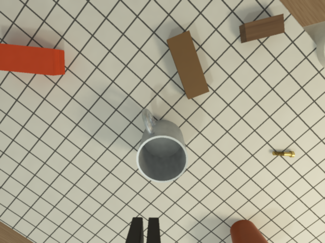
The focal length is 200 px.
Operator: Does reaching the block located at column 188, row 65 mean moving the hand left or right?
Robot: right
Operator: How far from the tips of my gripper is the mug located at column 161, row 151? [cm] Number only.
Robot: 27.9
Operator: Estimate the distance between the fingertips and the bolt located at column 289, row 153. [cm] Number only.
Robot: 36.9
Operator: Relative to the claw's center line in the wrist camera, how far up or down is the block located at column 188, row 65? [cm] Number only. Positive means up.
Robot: +5.5
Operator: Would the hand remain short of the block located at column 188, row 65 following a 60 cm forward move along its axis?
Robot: no
